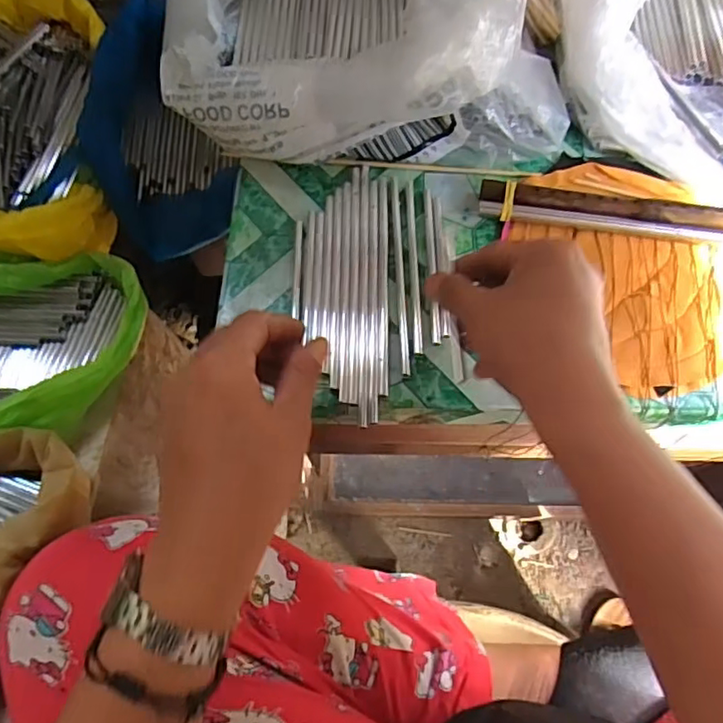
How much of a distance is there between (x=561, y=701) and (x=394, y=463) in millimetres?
469

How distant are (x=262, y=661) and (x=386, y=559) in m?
0.555

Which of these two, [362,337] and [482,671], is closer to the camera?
[362,337]

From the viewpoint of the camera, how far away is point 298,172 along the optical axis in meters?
0.451

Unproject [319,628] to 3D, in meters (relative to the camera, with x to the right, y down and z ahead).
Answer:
(-0.029, 0.185, 0.408)

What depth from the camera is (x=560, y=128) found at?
17.11 inches

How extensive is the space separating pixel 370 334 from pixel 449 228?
0.339 ft

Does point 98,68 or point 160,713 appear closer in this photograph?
point 160,713

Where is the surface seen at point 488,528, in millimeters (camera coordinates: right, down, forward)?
(203, 266, 931)

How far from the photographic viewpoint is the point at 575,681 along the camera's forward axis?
0.444 m

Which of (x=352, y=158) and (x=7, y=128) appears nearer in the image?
(x=352, y=158)

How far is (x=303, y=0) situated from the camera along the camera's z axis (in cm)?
48.8

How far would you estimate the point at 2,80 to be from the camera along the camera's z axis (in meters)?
0.622

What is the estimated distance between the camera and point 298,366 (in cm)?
31.0

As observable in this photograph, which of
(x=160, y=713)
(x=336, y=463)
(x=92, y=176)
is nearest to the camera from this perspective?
(x=160, y=713)

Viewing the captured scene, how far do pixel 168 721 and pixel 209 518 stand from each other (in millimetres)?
82

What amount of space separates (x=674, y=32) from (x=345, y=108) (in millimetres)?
273

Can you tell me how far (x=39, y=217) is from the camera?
53.1 centimetres

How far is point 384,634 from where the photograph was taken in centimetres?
43.4

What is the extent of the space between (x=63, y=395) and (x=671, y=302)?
1.563 ft

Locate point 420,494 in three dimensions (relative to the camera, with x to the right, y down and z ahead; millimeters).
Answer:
(88, 195, 862)

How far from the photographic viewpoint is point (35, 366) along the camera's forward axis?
550mm

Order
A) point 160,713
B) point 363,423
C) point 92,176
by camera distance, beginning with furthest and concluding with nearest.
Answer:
1. point 92,176
2. point 363,423
3. point 160,713
